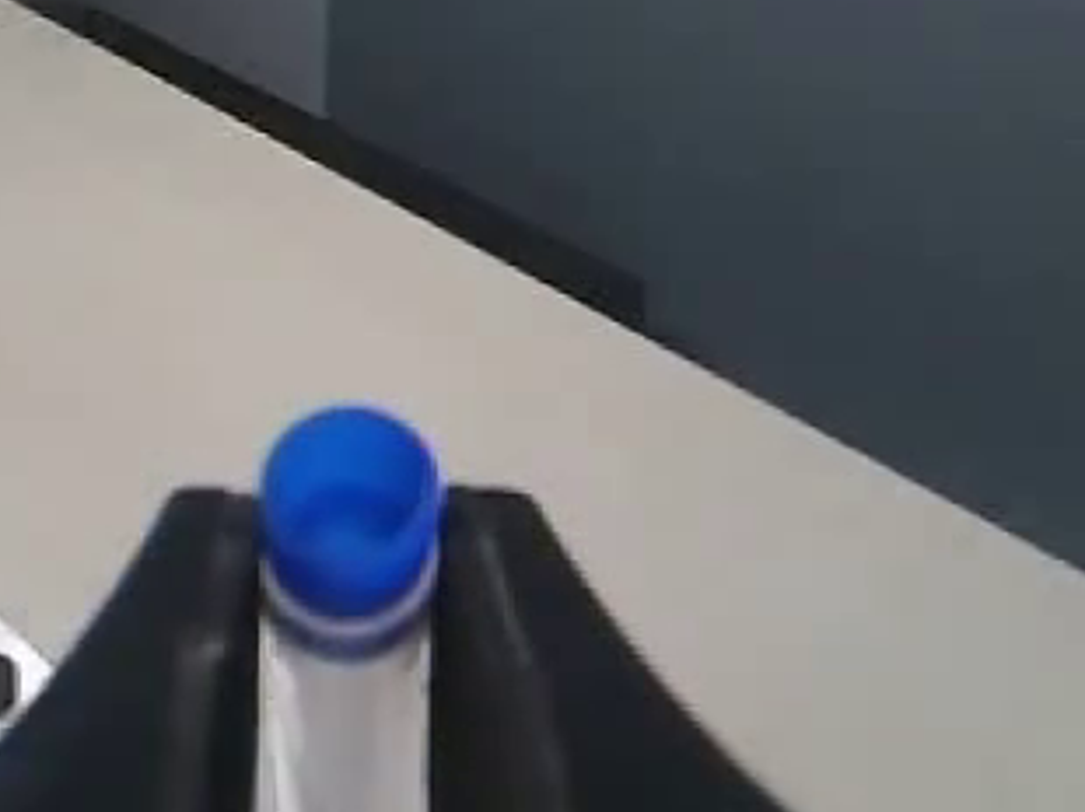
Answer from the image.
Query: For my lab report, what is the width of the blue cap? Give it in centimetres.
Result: 1.1 cm.
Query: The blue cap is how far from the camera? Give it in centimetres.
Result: 11.1 cm.
